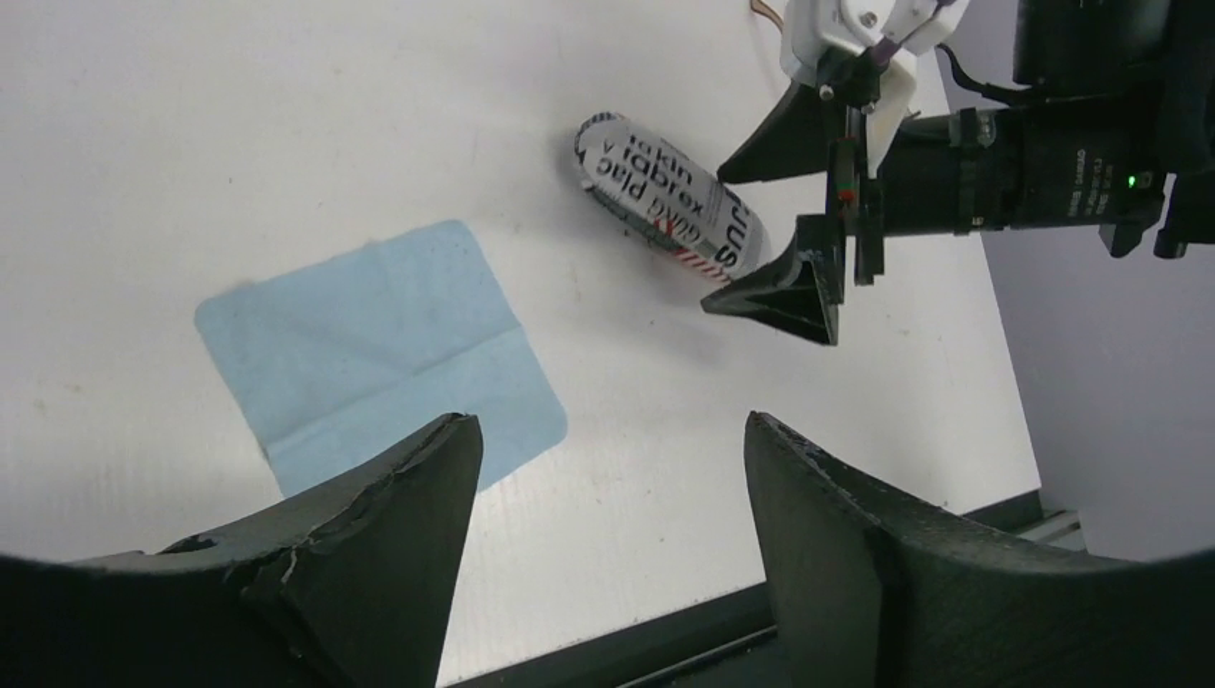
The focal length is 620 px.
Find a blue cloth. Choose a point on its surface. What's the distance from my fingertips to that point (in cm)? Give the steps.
Where the fingertips would meet: pixel (610, 426), depth ≈ 14.9 cm
Blue cloth: pixel (373, 343), depth ≈ 29.7 cm
Forward = object depth - fingertip depth = 29.7 - 14.9 = 14.8 cm
Right of the fingertips ≈ -11.5 cm
Down from the fingertips ≈ -2.1 cm
Straight-line distance = √(forward² + right² + down²) = √(14.8² + (-11.5)² + (-2.1)²) = 18.9 cm
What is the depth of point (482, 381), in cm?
32.4
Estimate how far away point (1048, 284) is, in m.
0.70
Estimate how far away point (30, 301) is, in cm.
23.1
